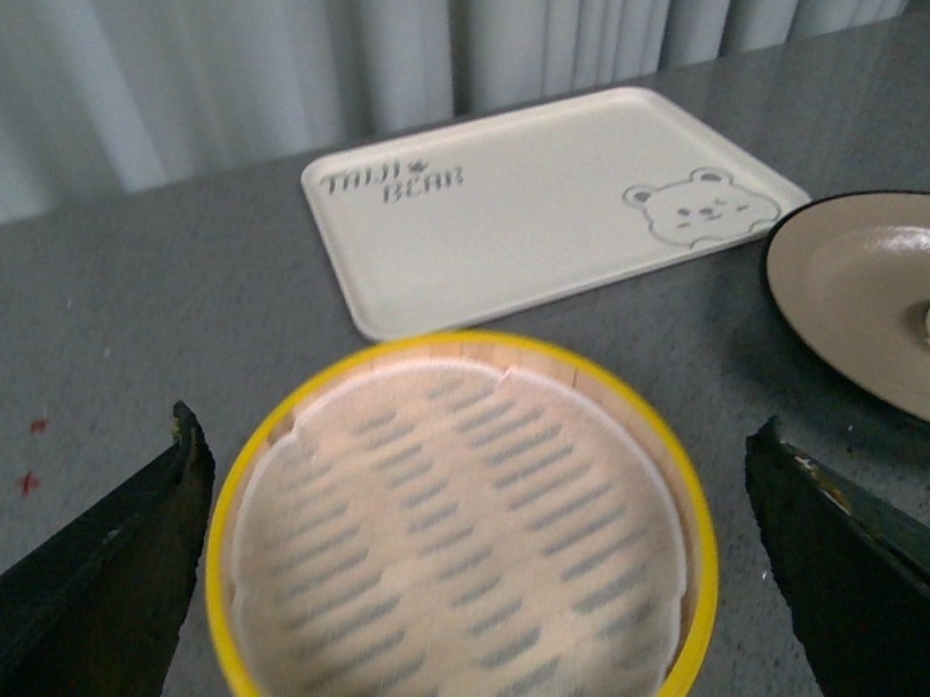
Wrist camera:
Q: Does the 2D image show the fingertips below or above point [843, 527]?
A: In the 2D image, the fingertips are above point [843, 527].
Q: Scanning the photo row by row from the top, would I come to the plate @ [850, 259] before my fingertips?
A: Yes.
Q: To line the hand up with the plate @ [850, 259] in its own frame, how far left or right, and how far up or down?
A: Move the gripper 11.4 inches right and 4.4 inches down.
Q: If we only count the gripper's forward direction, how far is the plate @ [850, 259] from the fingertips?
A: 12.6 inches along the approach axis.
